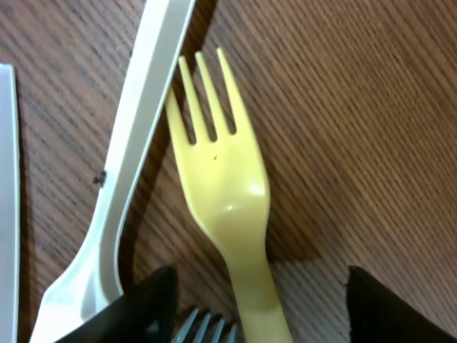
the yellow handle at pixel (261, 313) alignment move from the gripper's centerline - right 0 millimetres, down 13 millimetres
